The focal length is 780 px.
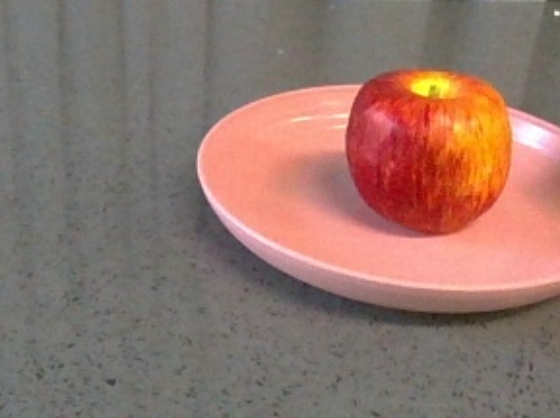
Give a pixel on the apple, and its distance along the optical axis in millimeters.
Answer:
(427,149), 319 millimeters

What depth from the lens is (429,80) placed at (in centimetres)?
34.5

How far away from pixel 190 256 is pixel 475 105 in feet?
0.44

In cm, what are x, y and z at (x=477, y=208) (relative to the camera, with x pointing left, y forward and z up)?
(-8.3, 33.9, 0.0)

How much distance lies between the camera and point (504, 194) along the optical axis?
1.267ft

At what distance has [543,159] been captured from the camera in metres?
0.40

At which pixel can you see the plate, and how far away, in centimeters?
(293, 206), 36.9 centimeters

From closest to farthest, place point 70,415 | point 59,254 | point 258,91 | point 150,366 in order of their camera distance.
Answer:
point 70,415 → point 150,366 → point 59,254 → point 258,91

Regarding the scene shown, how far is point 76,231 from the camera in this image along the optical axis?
0.35 metres

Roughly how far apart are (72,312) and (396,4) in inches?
20.17

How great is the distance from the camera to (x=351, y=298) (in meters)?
0.32

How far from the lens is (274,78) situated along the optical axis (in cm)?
54.0

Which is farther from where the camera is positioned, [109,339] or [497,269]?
[497,269]

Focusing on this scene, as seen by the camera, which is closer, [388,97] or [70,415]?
[70,415]

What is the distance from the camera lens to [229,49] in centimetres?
58.9

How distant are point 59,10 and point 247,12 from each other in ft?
0.54

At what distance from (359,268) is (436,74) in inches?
3.72

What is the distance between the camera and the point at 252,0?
709 mm

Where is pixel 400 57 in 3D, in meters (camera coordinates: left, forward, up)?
(-0.089, 0.595, 0.115)
